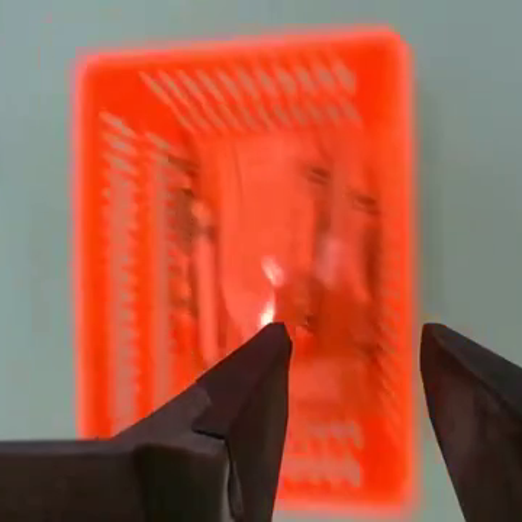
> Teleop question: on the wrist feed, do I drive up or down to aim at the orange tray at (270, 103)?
Up.
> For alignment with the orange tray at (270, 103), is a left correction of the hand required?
Yes.
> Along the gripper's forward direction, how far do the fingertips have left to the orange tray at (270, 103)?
About 108 millimeters.
